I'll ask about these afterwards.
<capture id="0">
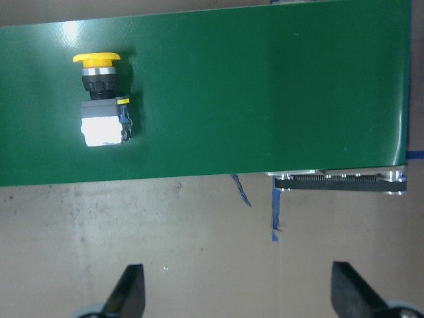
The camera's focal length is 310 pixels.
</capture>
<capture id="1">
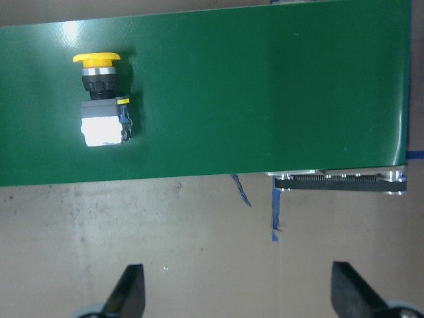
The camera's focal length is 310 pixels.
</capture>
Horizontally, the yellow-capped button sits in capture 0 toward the left.
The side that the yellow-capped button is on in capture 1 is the left.
